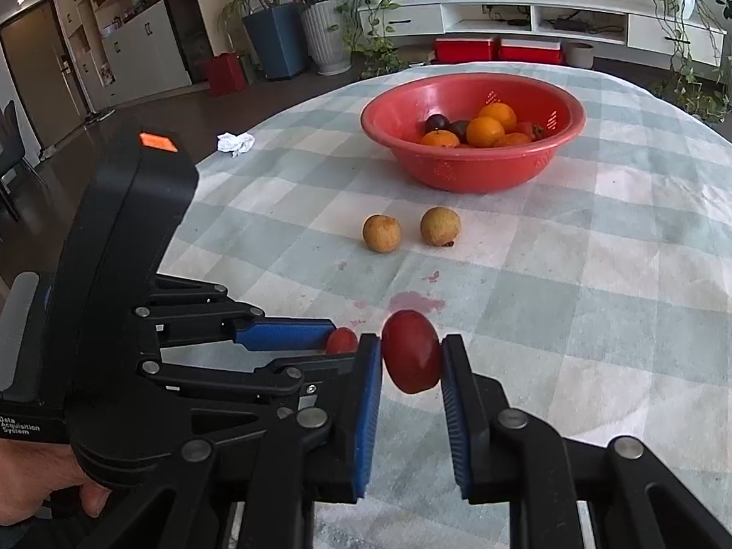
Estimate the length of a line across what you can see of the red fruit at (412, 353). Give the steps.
Actual span ≈ 2.7 cm
Edges: (398, 311), (424, 389)
Apparent span = √((424 − 398)² + (389 − 311)²) = 82 px
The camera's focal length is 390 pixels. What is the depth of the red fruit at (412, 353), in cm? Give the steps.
Depth = focal length × actual span ÷ apparent span = 390 × 2.7 ÷ 82 = 12.8 cm
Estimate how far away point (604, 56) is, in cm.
186.7
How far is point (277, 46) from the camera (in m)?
2.250
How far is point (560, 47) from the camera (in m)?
1.820
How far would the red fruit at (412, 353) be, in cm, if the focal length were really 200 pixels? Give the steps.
Depth = focal length × actual span ÷ apparent span = 200 × 2.7 ÷ 82 = 6.6 cm
